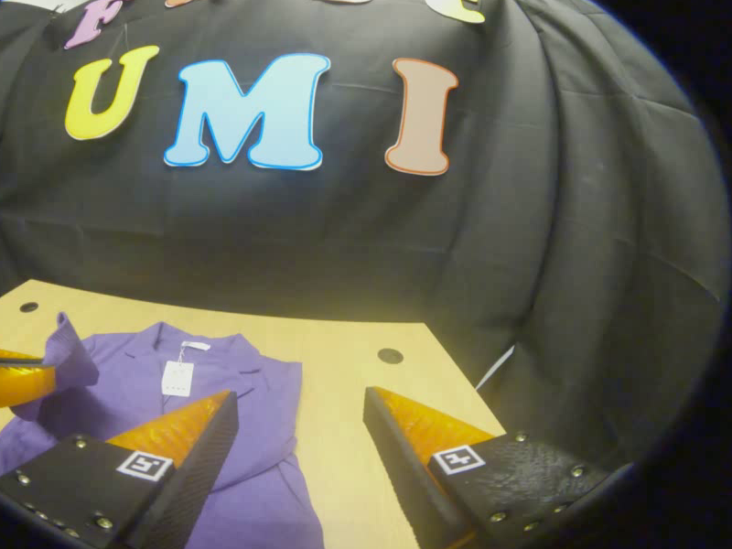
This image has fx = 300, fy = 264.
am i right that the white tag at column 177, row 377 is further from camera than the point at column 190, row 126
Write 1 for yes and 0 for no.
0
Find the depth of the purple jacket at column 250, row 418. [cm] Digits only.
33.3
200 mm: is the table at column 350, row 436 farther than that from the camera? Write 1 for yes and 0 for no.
1
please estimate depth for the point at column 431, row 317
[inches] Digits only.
28.0
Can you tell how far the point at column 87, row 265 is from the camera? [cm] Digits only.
50.0
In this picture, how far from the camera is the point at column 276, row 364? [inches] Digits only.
18.0
